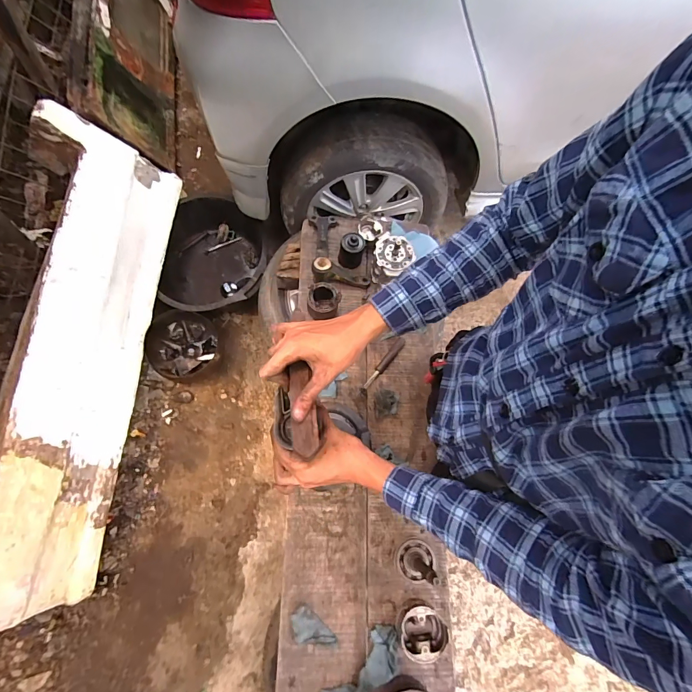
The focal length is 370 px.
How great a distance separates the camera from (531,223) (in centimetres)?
38.1

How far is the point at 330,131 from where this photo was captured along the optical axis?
1.116 metres

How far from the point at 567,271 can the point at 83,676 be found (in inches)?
60.74

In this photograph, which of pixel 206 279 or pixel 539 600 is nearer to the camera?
pixel 539 600

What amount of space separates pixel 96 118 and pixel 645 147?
156.1 cm

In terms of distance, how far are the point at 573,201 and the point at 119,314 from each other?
3.897 ft

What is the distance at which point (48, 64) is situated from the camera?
1.310 metres

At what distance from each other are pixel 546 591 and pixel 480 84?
111.2 cm

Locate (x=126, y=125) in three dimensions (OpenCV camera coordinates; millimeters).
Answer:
(-794, -796, 1338)

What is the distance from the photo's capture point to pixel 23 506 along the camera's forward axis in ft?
2.919

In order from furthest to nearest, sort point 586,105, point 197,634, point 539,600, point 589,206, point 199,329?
1. point 199,329
2. point 197,634
3. point 586,105
4. point 539,600
5. point 589,206

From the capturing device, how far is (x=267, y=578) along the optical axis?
116.7cm

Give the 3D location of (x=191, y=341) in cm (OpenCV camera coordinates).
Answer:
(-56.6, -1.7, 136.6)

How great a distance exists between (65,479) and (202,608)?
558 mm

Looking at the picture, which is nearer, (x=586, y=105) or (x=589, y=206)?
(x=589, y=206)

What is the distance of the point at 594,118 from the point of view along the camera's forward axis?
3.387 feet

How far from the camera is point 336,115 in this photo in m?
1.061

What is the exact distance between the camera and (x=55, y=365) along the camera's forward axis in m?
0.972

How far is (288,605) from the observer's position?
72.9 cm

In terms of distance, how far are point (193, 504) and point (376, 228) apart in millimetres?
1035

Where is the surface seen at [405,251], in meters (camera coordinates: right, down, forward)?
(0.141, -0.224, 0.886)

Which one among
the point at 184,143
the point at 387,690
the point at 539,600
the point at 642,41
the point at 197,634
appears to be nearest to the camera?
the point at 539,600

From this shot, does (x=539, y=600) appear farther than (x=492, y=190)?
No
